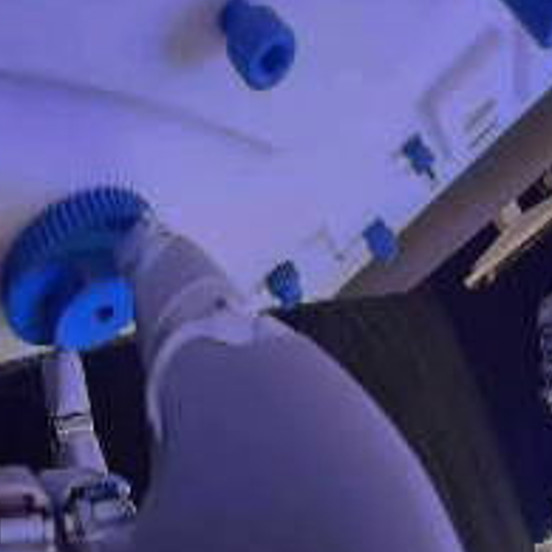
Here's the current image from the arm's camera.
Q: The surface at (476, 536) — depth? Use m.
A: 1.237 meters
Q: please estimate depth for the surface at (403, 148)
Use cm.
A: 22.4 centimeters
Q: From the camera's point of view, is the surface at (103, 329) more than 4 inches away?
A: yes
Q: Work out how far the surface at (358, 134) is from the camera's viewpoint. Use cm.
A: 18.2 centimeters
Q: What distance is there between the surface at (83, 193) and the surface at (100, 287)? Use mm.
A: 25 millimeters
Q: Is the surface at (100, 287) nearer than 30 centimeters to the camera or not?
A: yes
